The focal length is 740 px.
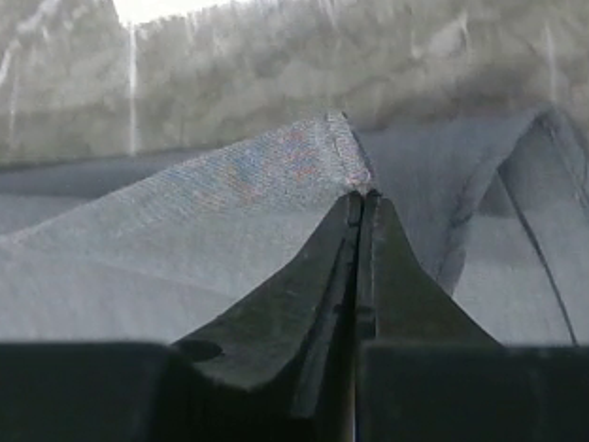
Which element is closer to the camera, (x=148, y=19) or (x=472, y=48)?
(x=472, y=48)

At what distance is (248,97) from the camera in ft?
0.700

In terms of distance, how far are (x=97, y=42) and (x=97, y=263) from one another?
7.2 centimetres

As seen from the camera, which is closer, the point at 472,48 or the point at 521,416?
the point at 521,416

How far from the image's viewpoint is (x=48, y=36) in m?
0.235

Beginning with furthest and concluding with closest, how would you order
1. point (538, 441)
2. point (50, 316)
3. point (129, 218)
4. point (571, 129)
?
point (50, 316), point (129, 218), point (571, 129), point (538, 441)

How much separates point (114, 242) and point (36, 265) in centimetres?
3.5

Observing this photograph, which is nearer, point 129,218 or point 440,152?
point 440,152

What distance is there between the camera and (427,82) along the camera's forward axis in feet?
0.623

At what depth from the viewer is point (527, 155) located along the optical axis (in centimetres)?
18.5

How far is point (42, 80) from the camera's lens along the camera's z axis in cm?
24.1

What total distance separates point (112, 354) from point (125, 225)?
0.209 metres

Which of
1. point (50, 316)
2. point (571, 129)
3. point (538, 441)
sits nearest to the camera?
point (538, 441)

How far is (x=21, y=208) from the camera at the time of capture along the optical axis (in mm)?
259

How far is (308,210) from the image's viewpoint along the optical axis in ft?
0.684

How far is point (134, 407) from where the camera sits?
35 millimetres

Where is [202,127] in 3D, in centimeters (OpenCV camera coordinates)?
(-2.7, -2.8, 22.3)

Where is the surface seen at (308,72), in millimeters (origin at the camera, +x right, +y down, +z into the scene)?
(4, -41, 203)

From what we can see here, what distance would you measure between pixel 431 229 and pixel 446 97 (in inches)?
1.44

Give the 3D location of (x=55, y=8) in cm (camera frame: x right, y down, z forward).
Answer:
(-7.3, -6.5, 23.0)

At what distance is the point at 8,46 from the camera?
9.54 inches

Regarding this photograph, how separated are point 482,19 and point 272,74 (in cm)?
6.1

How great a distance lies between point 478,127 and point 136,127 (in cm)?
10.6
